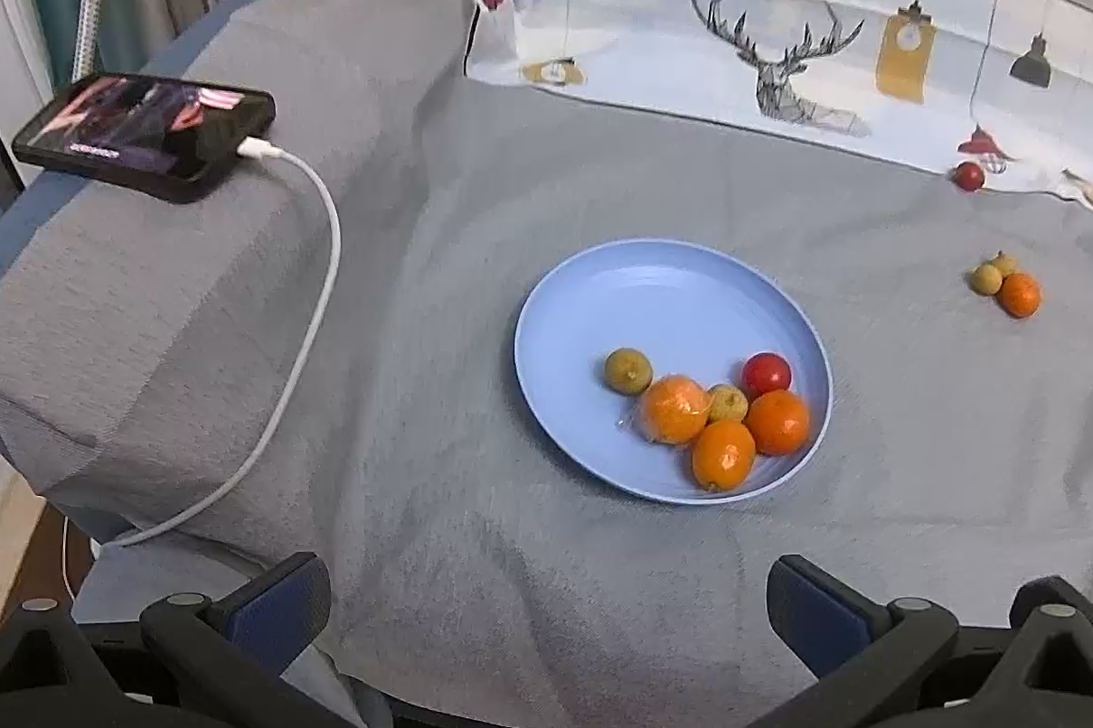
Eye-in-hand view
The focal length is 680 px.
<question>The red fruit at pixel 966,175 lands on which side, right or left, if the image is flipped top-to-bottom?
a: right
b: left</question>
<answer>a: right</answer>
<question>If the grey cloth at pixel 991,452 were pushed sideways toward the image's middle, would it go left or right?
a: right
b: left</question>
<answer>b: left</answer>
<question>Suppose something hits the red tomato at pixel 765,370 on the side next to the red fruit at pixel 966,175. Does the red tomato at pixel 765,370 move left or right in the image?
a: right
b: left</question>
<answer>b: left</answer>
